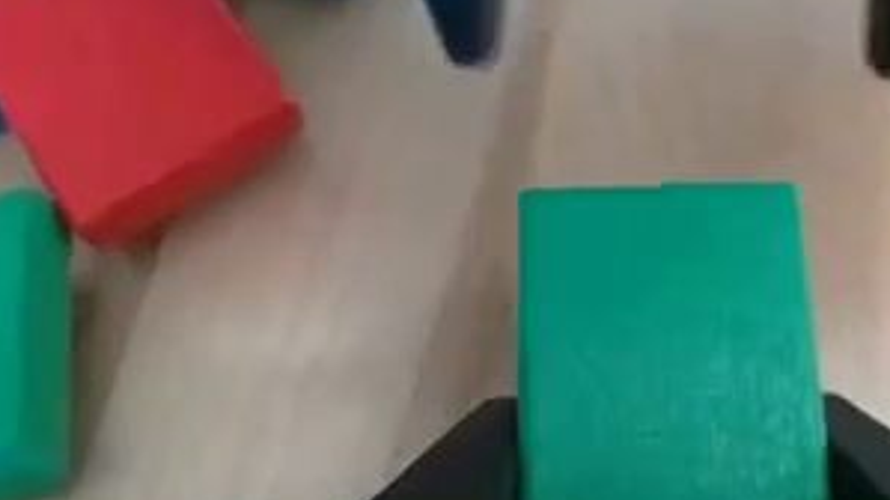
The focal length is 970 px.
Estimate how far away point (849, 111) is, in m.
0.130
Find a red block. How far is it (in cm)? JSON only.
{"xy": [132, 78], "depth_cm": 11.4}
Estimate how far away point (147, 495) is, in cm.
11.4
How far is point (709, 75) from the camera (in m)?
0.134
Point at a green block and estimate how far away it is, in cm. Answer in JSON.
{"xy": [674, 441], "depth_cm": 9.5}
